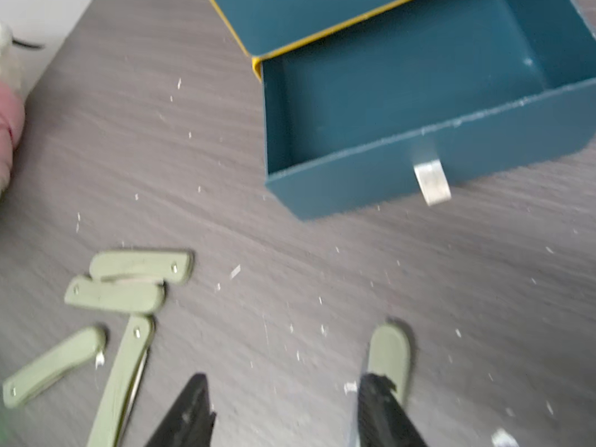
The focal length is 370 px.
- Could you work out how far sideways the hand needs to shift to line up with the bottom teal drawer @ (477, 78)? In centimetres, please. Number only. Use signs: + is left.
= -12.9
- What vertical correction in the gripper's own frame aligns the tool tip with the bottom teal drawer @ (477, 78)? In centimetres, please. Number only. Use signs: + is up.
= 2.8
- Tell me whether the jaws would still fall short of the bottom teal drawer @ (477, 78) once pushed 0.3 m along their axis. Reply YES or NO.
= NO
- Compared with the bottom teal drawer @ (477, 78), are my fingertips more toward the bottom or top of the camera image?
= bottom
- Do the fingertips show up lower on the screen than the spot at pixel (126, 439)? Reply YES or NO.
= NO
